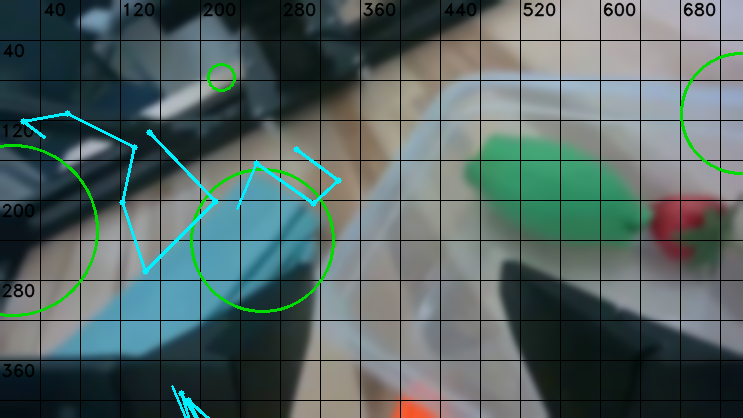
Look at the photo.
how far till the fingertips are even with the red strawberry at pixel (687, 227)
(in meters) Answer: around 0.06 m
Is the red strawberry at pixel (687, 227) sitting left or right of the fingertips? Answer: right
